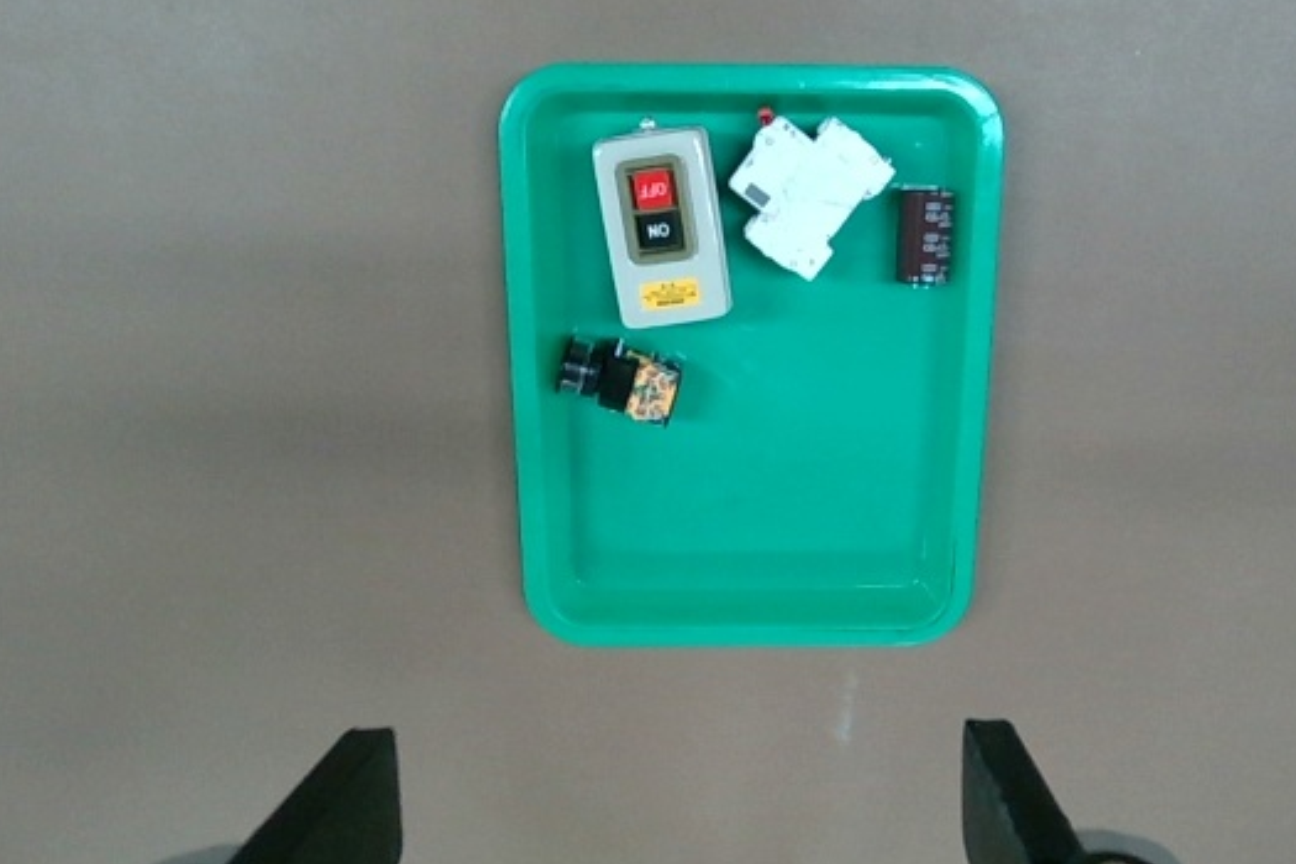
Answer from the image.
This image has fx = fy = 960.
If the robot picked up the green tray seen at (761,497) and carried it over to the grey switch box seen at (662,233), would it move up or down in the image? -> up
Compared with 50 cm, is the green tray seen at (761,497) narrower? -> yes
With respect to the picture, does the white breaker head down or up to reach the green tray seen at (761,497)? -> down
